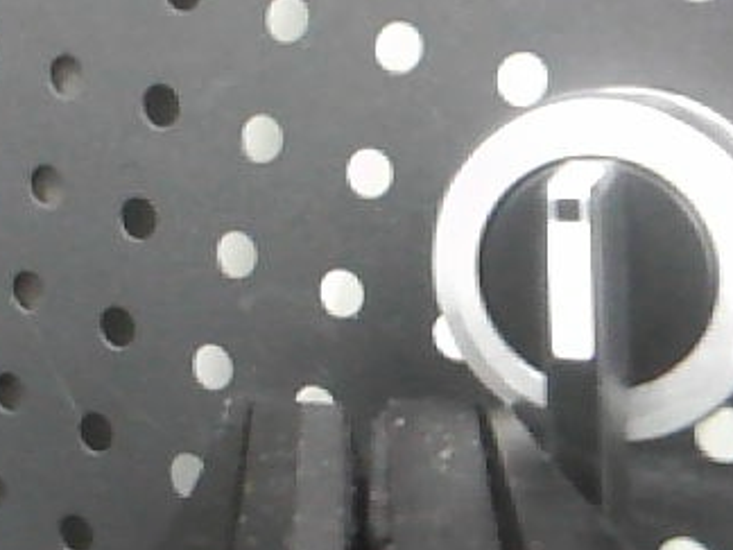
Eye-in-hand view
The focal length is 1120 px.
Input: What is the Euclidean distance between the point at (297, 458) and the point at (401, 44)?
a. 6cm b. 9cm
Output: a
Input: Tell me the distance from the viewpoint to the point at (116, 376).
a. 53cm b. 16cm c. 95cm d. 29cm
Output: b
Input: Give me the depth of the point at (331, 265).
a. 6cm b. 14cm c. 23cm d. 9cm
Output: b
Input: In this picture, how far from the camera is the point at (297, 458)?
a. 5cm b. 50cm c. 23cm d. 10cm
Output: d
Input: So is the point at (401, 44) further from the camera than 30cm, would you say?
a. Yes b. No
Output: b
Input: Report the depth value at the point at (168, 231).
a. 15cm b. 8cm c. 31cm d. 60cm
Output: a
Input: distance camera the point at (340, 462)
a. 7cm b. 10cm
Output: b
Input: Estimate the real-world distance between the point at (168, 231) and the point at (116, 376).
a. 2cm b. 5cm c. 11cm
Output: a
